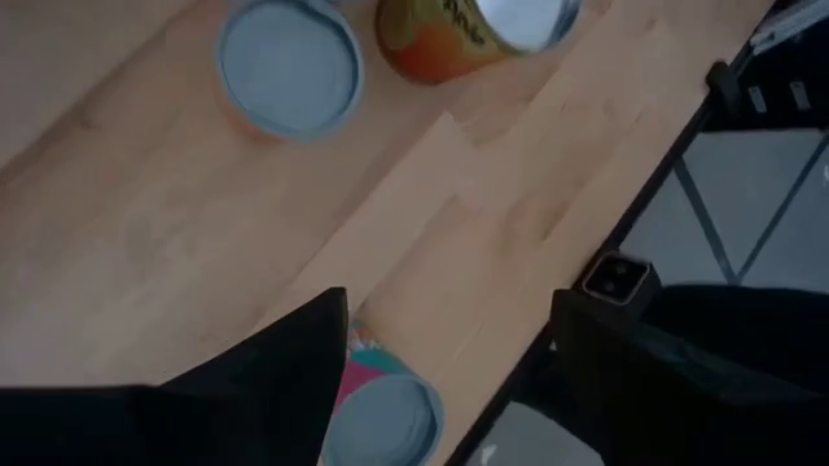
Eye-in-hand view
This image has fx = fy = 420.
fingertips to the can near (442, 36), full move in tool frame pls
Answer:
right: 0.2 cm; up: 7.8 cm; forward: 13.0 cm
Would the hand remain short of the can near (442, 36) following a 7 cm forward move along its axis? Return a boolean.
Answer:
true
